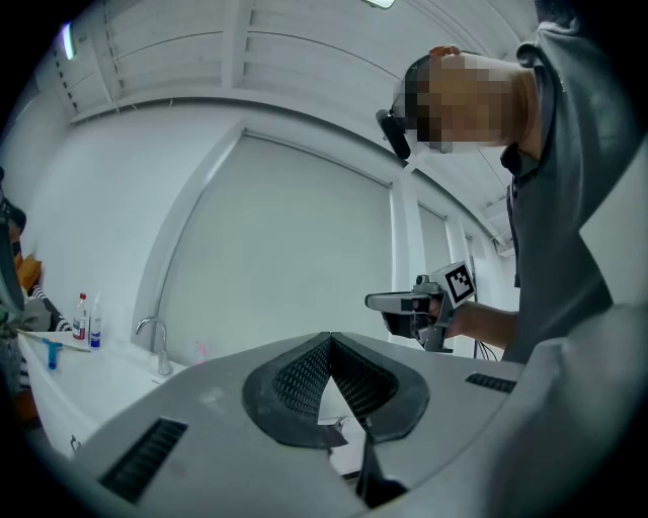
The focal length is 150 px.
Operator: Tell me the distance from the camera to the surface at (383,154).
Robot: Around 126.8 centimeters
Operator: What's the distance to the surface at (228,271) from the camera position?
Robot: Around 77.8 centimeters
Operator: So is the surface at (231,201) further from the camera than 200 centimeters, would you say? Reply YES or NO.
Robot: NO
Operator: The surface at (228,271) is how far from the surface at (300,171)?
Robot: Around 92.2 centimeters
Operator: From the camera, how far is the surface at (361,214)?
Robot: Around 121.3 centimeters
